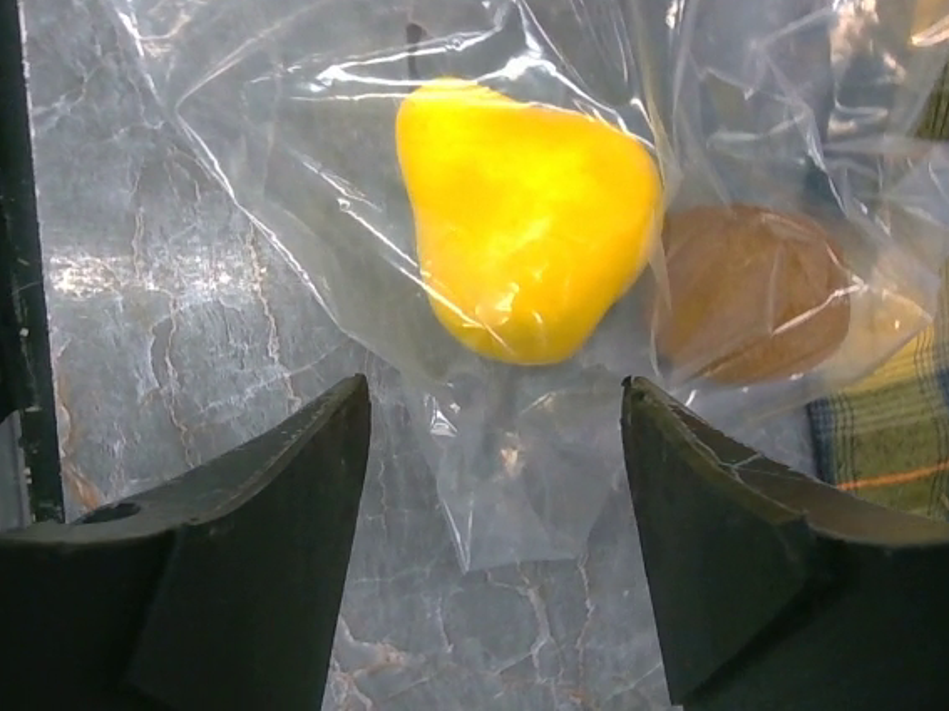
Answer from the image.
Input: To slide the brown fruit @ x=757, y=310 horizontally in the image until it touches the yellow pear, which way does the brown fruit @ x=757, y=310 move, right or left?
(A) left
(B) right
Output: (A) left
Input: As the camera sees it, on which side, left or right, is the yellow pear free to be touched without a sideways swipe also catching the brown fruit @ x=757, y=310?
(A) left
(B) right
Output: (A) left
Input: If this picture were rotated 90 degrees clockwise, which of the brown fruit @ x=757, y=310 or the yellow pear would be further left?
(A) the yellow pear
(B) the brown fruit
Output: (B) the brown fruit
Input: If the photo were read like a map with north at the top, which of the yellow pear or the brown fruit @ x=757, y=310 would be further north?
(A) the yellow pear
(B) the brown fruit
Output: (A) the yellow pear
